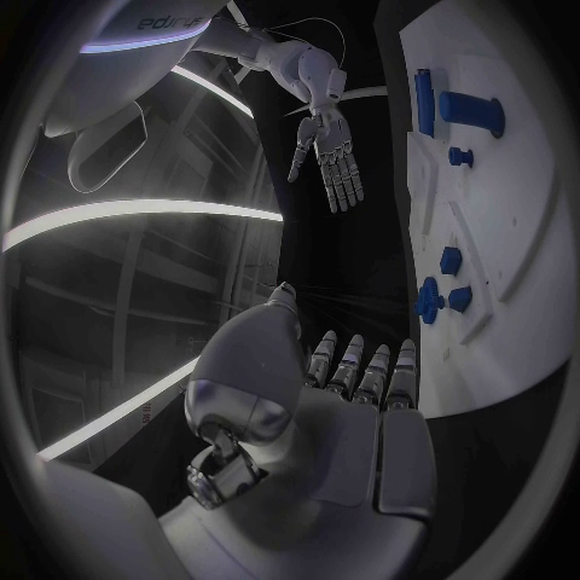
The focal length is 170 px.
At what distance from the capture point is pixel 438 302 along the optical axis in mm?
131
